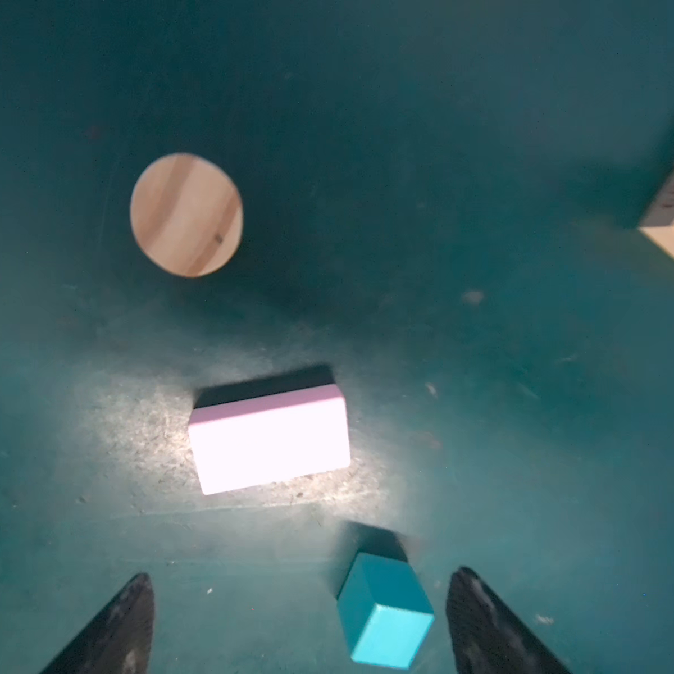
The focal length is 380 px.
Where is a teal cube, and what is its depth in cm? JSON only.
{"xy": [384, 607], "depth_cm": 15.9}
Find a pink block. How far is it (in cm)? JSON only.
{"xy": [272, 438], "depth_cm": 14.2}
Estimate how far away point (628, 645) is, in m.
0.231
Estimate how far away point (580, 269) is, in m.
0.154
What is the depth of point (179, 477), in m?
0.157
